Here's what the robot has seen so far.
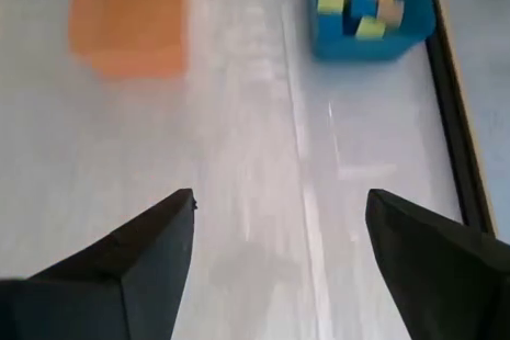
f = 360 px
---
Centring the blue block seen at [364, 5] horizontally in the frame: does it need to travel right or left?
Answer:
left
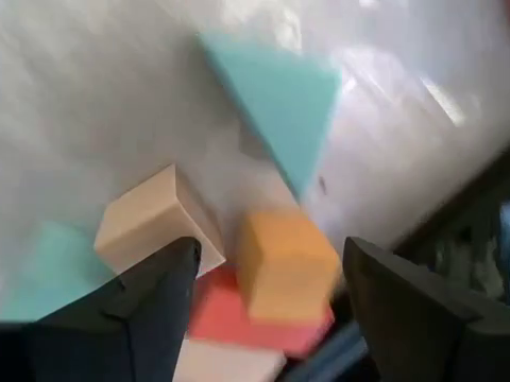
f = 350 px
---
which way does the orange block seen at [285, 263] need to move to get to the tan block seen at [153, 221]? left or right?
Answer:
left
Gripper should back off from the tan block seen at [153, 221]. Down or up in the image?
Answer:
down
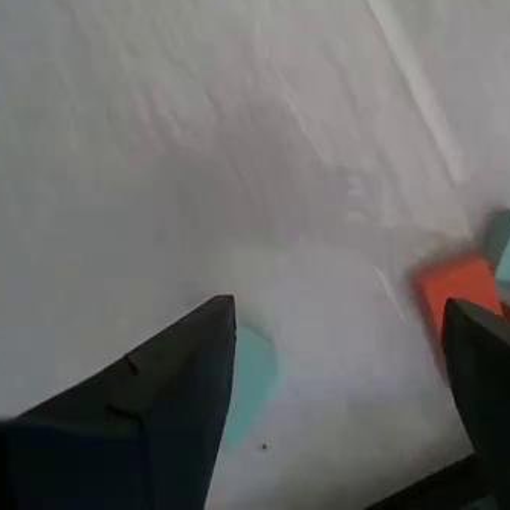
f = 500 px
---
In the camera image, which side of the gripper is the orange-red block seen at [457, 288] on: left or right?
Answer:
right
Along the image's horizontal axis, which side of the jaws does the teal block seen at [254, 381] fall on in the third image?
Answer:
left
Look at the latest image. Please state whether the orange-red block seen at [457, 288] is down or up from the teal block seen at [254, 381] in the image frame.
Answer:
up
